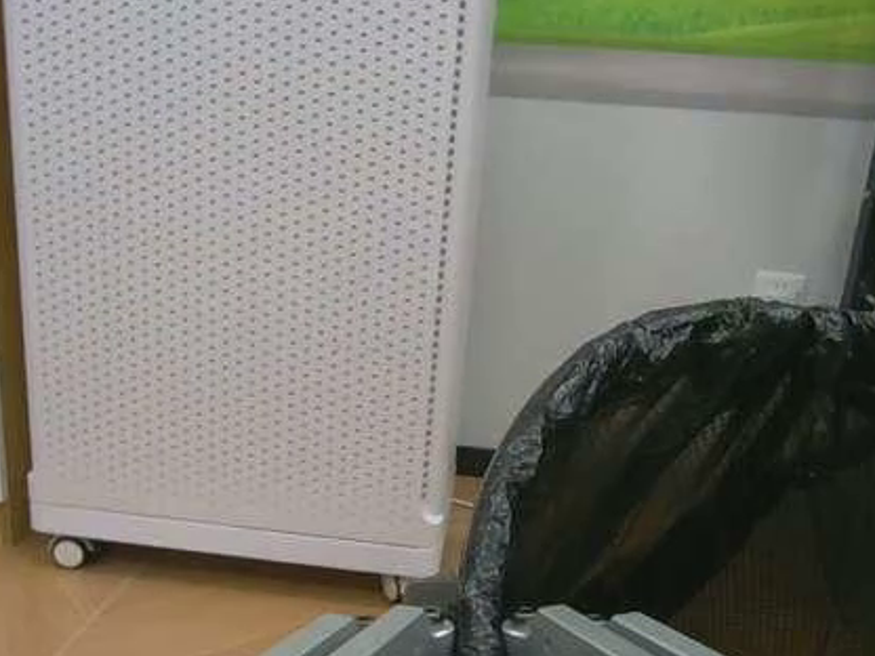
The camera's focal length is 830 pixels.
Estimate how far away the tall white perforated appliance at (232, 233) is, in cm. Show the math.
Actual size ≈ 56.6 cm
Endpoints: (19, 233), (472, 233)
Size in the image = 472 - 19 = 453 px
Depth = focal length * actual size / size in the image = 830 * 56.6 / 453 = 103.7 cm
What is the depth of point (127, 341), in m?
1.053
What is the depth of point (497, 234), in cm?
147.6
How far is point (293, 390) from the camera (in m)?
1.039
